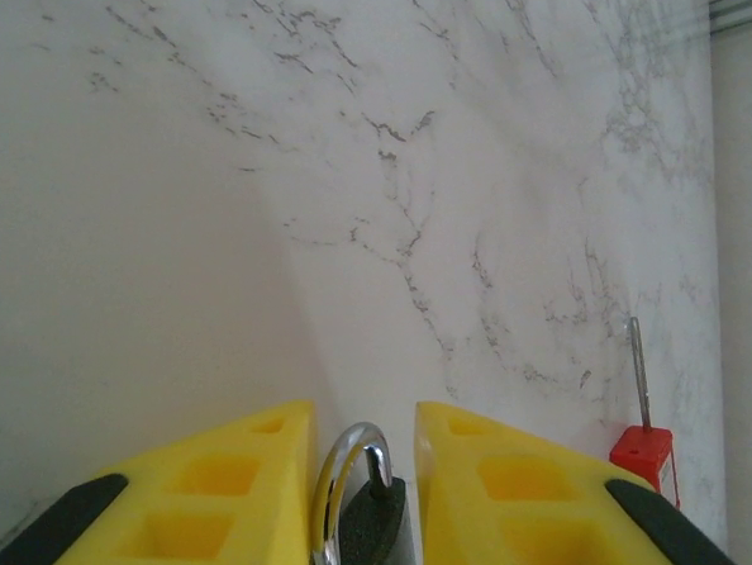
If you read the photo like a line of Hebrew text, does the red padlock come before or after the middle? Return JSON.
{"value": "before"}
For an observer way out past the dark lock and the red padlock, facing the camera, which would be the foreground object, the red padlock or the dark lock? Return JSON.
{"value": "the red padlock"}
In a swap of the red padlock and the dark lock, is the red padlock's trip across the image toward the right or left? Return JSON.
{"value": "left"}
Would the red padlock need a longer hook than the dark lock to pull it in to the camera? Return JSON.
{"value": "yes"}
